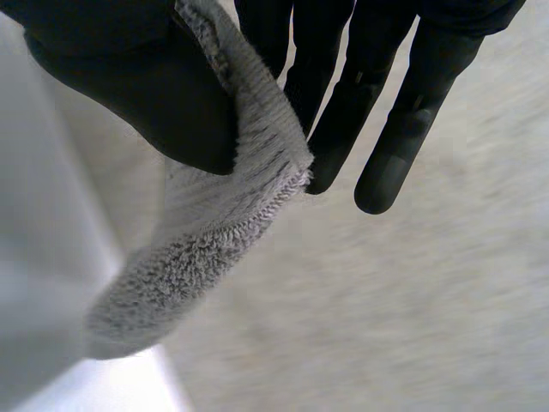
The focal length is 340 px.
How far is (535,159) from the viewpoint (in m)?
0.533

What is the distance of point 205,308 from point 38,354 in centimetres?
25.7

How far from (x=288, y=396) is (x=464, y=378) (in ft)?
0.892

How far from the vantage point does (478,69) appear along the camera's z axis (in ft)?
1.815

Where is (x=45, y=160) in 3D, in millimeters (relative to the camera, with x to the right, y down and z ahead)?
(-340, -65, 503)

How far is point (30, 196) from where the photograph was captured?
43.2cm

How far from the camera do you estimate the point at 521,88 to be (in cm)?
54.4

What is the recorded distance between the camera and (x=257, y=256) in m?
0.557

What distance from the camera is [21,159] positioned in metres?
0.449

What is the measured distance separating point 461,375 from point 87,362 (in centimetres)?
52.7

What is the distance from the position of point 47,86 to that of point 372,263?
65.8 cm

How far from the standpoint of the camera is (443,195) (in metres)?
0.540

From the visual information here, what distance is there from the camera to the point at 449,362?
0.516 meters

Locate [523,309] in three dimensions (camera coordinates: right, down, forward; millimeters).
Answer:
(388, 163, 514)

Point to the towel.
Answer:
[197, 257]
